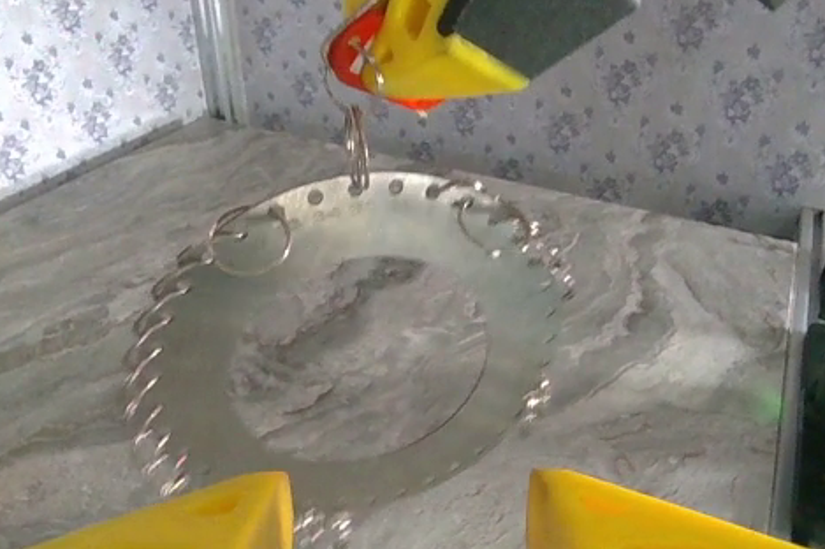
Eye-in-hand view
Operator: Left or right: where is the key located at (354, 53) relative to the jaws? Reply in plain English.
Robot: Aligning the TCP with the key located at (354, 53) requires a shift to the left.
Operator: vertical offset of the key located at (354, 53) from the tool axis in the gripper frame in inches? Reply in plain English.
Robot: The gripper's vertical error to the key located at (354, 53), expressed in its own frame, is 1.6 inches up.
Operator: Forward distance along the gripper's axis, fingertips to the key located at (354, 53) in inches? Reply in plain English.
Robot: The forward distance from the fingertips along the tool axis to the key located at (354, 53) is 4.2 inches.
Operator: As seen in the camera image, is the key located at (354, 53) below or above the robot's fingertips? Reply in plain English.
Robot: The key located at (354, 53) appears above the robot's fingertips in the camera image.
